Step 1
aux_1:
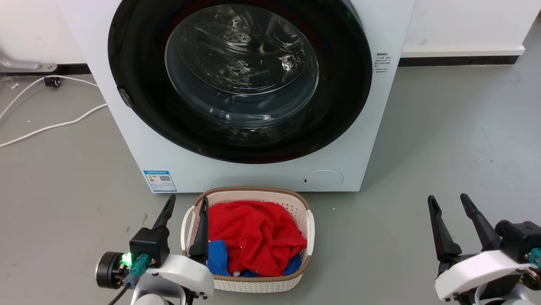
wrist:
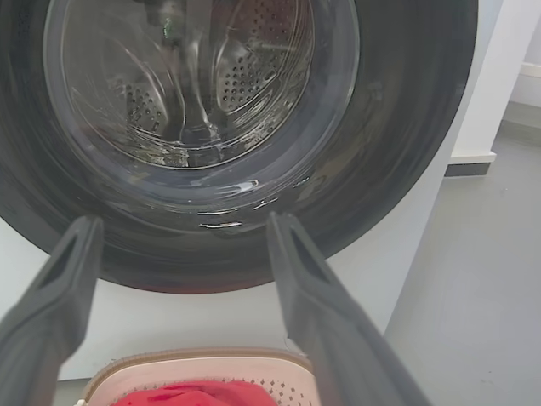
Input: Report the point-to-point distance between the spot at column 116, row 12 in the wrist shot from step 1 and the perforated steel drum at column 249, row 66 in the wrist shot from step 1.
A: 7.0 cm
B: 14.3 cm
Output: B: 14.3 cm
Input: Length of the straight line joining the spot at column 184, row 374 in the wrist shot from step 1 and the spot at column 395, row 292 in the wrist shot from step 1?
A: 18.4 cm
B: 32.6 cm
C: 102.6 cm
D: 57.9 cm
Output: B: 32.6 cm
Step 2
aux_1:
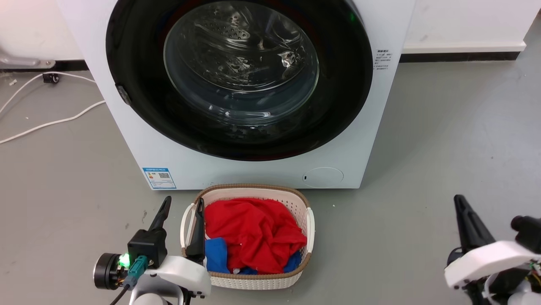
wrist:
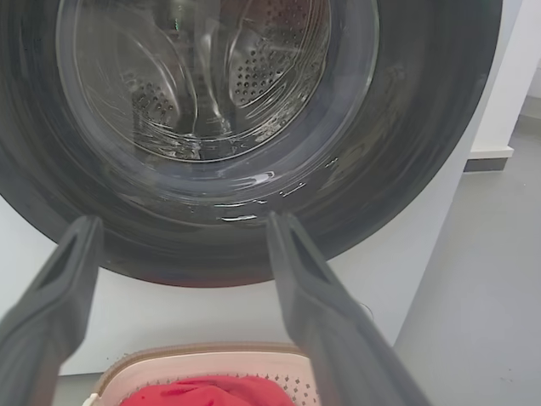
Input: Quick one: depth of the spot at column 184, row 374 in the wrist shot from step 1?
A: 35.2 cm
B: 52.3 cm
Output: B: 52.3 cm
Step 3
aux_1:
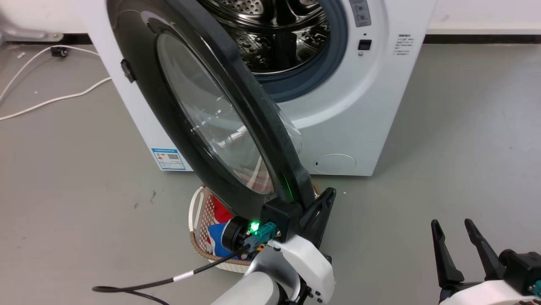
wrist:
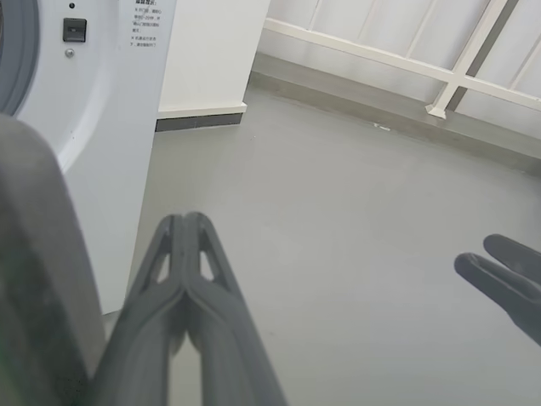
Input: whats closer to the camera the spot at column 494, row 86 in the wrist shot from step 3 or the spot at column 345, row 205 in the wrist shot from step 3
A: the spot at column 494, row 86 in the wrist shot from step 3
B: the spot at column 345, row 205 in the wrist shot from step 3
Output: B: the spot at column 345, row 205 in the wrist shot from step 3
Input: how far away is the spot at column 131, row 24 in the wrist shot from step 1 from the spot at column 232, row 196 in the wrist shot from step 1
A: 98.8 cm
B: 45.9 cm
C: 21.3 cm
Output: C: 21.3 cm
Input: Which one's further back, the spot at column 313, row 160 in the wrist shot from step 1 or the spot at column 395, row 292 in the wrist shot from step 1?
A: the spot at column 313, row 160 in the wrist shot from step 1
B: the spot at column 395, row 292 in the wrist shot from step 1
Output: B: the spot at column 395, row 292 in the wrist shot from step 1
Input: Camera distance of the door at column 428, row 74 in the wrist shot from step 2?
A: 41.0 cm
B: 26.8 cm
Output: A: 41.0 cm
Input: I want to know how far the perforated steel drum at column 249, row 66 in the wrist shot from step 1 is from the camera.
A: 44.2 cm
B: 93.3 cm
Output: A: 44.2 cm
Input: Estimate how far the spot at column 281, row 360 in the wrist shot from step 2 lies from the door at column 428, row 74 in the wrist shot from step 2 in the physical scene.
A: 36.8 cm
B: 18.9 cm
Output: A: 36.8 cm
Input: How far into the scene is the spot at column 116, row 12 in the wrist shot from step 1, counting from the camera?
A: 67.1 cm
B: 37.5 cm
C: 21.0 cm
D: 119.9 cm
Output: B: 37.5 cm
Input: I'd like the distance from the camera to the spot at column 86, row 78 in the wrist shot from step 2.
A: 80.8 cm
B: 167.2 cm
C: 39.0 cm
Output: C: 39.0 cm
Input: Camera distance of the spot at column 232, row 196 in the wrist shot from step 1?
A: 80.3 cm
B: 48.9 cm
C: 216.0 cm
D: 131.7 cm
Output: B: 48.9 cm
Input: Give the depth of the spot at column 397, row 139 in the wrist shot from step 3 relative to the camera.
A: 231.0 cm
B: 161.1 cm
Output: B: 161.1 cm
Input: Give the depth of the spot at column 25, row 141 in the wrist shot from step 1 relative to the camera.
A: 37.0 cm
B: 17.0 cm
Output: A: 37.0 cm
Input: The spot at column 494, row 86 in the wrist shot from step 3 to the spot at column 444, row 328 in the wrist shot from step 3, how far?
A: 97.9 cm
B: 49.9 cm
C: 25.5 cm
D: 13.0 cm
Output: A: 97.9 cm
